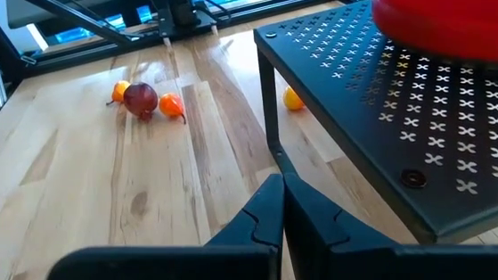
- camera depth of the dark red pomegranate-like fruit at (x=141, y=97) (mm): 400
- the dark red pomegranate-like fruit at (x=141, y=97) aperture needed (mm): 45
